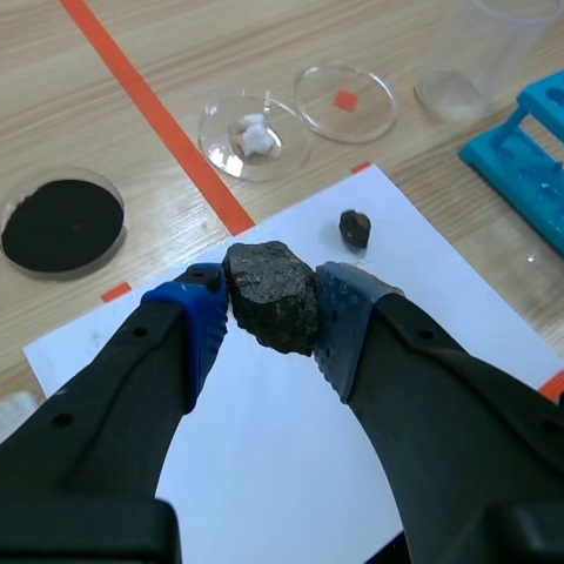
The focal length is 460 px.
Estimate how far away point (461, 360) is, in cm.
9.1
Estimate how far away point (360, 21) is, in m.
0.457
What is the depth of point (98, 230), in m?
0.324
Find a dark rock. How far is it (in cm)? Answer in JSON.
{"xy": [270, 288], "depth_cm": 14.6}
